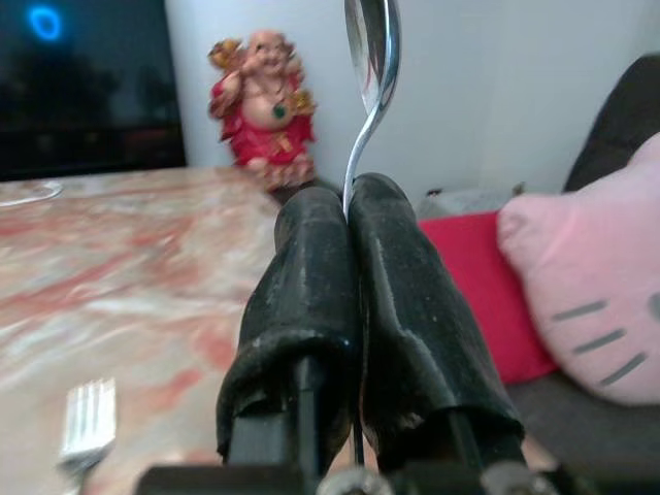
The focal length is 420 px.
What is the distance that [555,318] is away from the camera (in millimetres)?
589

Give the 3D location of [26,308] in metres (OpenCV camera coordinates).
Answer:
(-0.262, 0.055, 0.349)

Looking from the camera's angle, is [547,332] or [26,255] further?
[547,332]

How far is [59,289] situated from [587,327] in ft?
2.110

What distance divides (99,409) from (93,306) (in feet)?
0.444

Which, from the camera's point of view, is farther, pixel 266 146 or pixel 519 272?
pixel 266 146

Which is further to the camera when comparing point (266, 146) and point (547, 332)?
point (266, 146)

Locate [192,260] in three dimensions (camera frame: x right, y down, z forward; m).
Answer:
(-0.147, 0.016, 0.437)

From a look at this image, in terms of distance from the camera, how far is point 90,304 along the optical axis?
1.169ft

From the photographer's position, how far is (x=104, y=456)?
0.216 m

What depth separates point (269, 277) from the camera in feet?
0.233

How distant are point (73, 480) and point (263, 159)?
104.6 cm

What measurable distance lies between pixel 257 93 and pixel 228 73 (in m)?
0.092

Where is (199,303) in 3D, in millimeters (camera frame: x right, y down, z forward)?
(-115, 51, 359)

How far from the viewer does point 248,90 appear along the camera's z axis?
112.2cm

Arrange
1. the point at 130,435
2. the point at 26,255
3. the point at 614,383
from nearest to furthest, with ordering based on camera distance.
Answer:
the point at 130,435
the point at 26,255
the point at 614,383

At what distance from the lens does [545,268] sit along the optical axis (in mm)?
602

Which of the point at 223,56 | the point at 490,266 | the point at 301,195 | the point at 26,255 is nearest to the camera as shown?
the point at 301,195

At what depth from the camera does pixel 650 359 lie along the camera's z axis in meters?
0.527

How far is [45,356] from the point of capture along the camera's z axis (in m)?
0.292

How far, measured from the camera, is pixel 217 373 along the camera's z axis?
0.910 ft

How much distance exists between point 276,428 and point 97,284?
38.8 cm

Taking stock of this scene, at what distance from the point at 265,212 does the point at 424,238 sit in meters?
0.521
